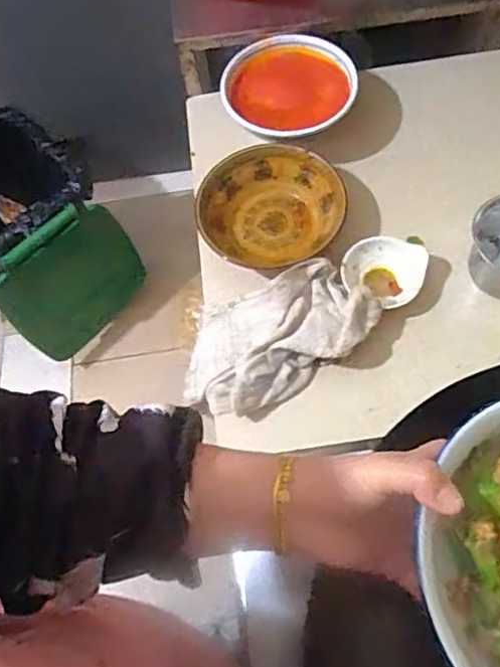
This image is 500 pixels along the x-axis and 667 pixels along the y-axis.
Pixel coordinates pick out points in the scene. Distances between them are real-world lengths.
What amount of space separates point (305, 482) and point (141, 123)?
1.338m

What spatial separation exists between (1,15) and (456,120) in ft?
3.005

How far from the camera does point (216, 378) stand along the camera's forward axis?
0.799 m

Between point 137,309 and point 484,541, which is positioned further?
point 137,309

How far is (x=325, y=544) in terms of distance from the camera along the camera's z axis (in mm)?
422

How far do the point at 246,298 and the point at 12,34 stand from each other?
2.854ft

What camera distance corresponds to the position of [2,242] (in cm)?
120.0

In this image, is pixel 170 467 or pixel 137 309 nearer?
pixel 170 467

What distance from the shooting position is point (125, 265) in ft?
4.365

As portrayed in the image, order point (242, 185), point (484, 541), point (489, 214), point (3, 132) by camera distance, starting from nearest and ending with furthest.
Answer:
point (484, 541) < point (489, 214) < point (242, 185) < point (3, 132)

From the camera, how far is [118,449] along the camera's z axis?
1.324 feet

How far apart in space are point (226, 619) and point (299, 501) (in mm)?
960

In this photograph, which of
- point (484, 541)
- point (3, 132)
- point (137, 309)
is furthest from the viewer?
point (137, 309)

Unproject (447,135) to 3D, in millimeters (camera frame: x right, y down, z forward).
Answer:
(297, -298, 910)

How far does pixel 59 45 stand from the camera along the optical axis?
1295 millimetres

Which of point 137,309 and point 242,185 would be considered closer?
point 242,185

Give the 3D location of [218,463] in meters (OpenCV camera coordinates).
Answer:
(-0.019, 0.081, 0.414)

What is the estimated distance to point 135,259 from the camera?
1.336 meters

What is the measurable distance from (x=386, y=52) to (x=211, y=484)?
76.8 cm

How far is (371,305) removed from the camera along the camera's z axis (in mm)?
780

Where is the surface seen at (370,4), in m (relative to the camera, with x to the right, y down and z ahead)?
(0.290, -0.789, 1.422)

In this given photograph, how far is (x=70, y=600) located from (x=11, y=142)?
44.09 inches

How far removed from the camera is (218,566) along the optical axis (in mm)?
1264
